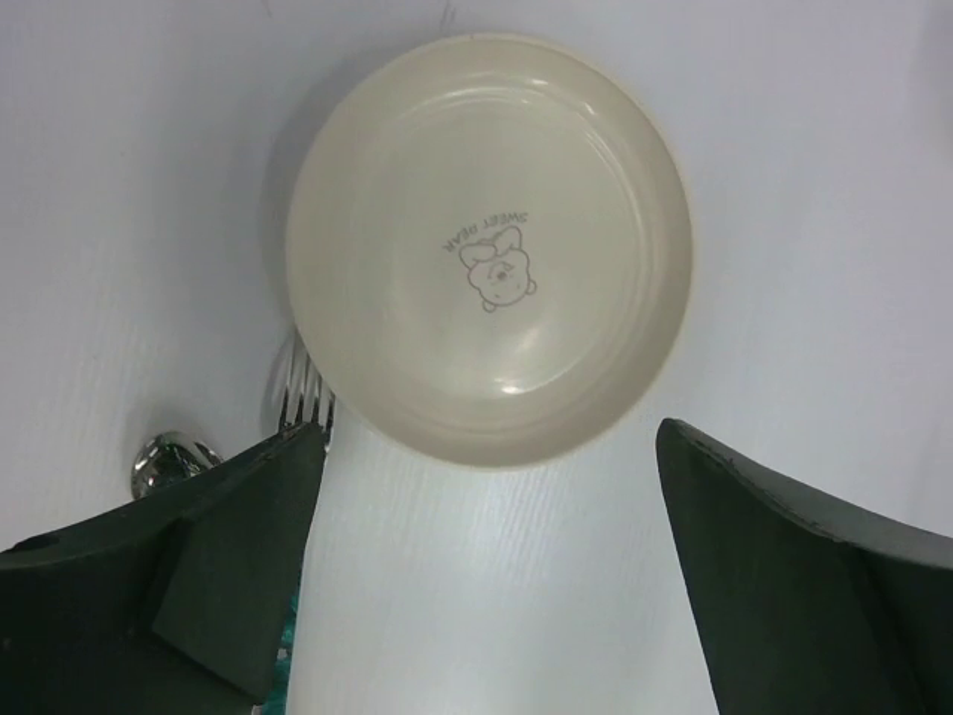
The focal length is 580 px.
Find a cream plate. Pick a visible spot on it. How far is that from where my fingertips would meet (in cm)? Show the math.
Where the fingertips would meet: at (487, 433), depth ≈ 14.9 cm
Cream plate: at (492, 230), depth ≈ 28.6 cm
Forward = object depth − fingertip depth = 28.6 − 14.9 = 13.7 cm
Right of the fingertips ≈ 0.3 cm
Down from the fingertips ≈ -8.2 cm
Straight-line distance = √(forward² + right² + down²) = √(13.7² + 0.3² + (-8.2)²) = 16.0 cm
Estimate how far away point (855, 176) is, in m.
0.346
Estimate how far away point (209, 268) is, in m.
0.254
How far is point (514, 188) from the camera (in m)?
0.287
